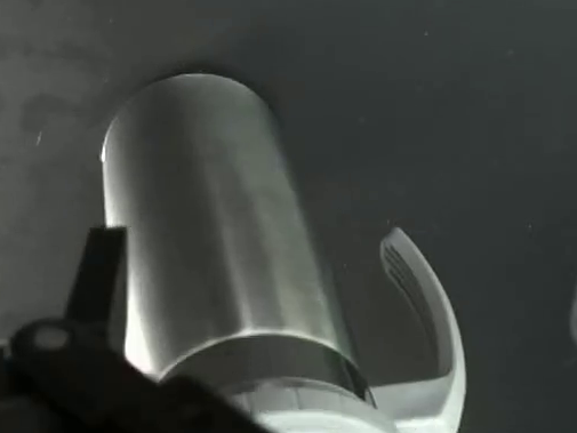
**Depth reading at the flask at column 213, row 208, in mm?**
326

**Depth reading at the lid at column 317, row 414, in mm?**
238

**Depth reading at point column 392, row 155, in mm?**
480

**Depth reading at point column 365, row 233, in mm?**
506

**Depth reading at point column 104, row 138, in mm?**
435

